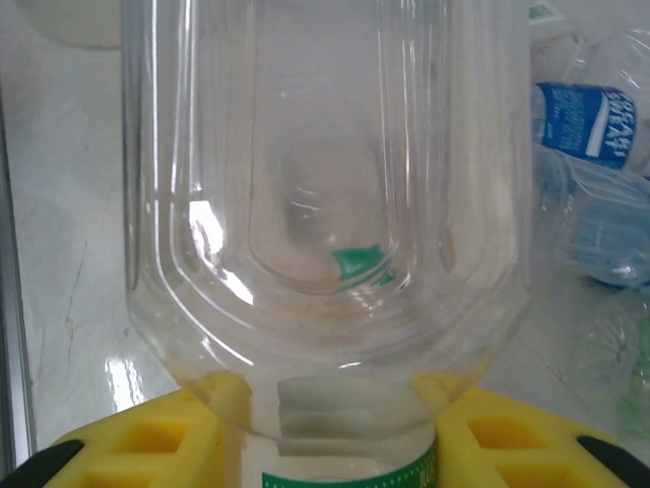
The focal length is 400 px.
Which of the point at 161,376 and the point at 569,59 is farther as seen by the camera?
the point at 569,59

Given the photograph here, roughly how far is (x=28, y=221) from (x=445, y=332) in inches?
10.77

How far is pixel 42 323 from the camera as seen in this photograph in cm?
22.8

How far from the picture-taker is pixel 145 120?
290mm

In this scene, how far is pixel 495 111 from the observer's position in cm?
26.4

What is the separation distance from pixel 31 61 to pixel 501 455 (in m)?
0.444

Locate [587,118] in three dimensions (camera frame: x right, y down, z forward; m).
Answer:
(0.140, -0.067, 0.207)

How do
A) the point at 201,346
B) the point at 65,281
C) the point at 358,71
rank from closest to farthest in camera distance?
the point at 201,346 < the point at 65,281 < the point at 358,71

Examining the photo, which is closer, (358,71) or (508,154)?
(508,154)

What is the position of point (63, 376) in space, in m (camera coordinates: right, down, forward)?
(-0.139, 0.071, 0.213)

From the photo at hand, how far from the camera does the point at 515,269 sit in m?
0.232

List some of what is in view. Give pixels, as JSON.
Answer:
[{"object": "clear bottle", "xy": [325, 204]}]

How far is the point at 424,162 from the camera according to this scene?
263mm

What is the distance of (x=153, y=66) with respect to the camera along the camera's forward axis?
0.299 m

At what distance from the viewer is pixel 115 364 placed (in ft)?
0.707

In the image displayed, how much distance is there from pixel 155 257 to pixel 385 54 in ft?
0.738

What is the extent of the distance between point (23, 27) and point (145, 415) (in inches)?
17.77

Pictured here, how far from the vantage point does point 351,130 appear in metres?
0.280
